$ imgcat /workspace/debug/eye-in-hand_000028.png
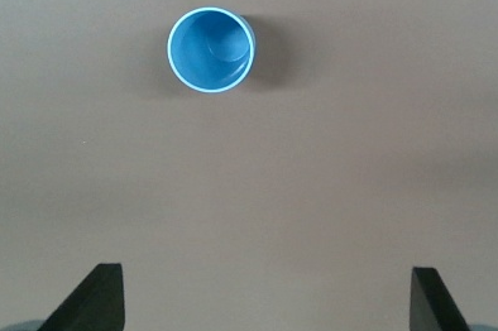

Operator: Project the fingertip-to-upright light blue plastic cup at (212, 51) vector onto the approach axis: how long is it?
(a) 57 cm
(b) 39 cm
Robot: (b) 39 cm
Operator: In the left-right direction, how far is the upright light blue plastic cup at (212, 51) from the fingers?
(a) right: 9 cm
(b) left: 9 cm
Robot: (b) left: 9 cm
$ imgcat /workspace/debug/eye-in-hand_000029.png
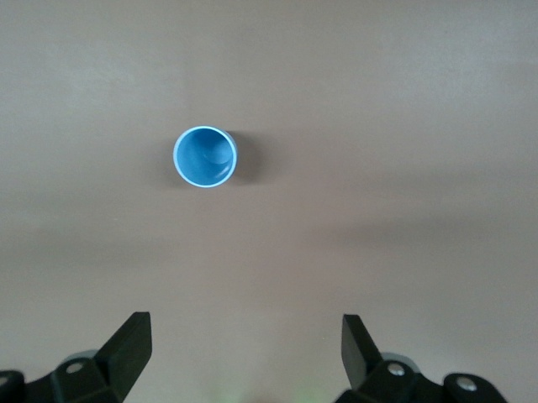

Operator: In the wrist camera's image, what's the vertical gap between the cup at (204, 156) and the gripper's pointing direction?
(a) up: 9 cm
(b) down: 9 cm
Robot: (a) up: 9 cm
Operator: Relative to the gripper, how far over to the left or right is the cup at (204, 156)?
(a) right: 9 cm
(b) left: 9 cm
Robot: (b) left: 9 cm
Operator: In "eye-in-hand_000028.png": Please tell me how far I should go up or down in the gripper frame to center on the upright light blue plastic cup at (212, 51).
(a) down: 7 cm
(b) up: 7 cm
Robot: (b) up: 7 cm
